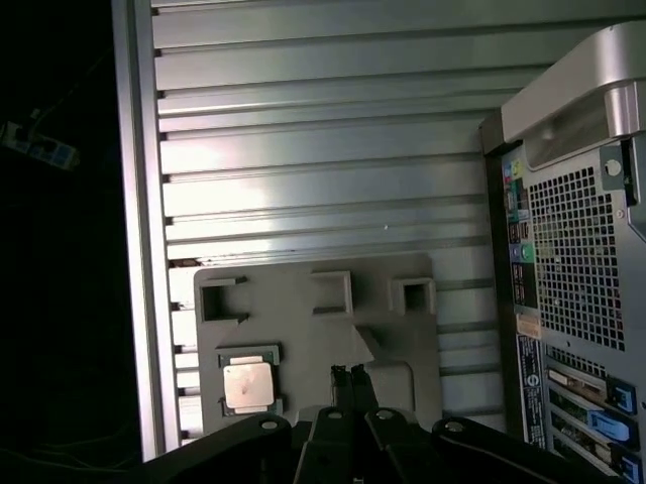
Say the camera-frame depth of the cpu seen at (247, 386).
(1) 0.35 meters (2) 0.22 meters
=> (1) 0.35 meters
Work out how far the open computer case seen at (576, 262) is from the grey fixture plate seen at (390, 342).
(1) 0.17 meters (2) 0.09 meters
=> (1) 0.17 meters
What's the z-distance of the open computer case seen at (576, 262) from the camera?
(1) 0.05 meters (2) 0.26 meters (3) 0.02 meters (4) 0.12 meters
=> (2) 0.26 meters
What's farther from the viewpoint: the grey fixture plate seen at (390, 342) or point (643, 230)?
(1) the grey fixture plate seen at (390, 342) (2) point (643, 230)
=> (1) the grey fixture plate seen at (390, 342)
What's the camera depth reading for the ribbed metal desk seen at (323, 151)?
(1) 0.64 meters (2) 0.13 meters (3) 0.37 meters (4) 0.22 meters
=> (3) 0.37 meters
